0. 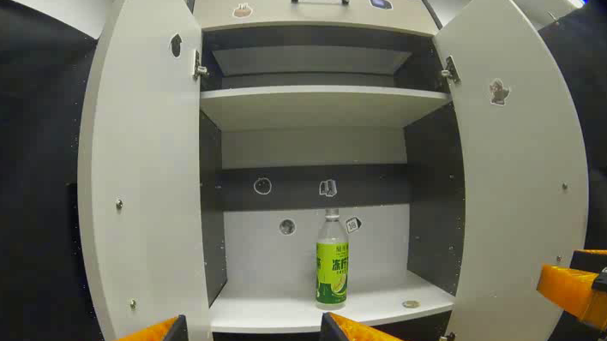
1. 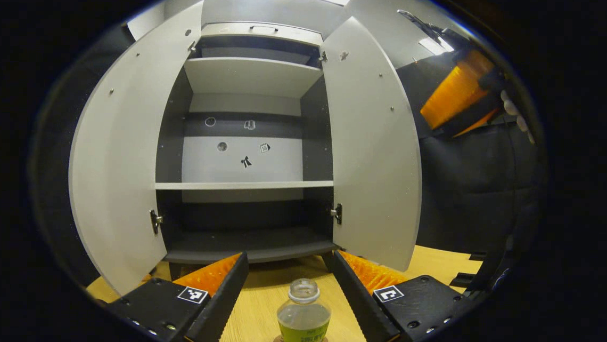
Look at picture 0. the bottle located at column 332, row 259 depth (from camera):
45.0 centimetres.
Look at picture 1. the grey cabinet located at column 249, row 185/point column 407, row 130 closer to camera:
Point column 407, row 130.
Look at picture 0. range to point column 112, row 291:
14.4 centimetres.
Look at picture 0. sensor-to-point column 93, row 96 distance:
15.2 centimetres.
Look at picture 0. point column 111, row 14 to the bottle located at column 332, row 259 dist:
49.5 centimetres.
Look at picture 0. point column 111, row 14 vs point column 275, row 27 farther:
Point column 275, row 27.
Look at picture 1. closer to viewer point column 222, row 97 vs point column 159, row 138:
Point column 159, row 138.
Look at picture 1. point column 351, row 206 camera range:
37.6 centimetres.
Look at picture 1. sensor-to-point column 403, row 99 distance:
23.5 centimetres.
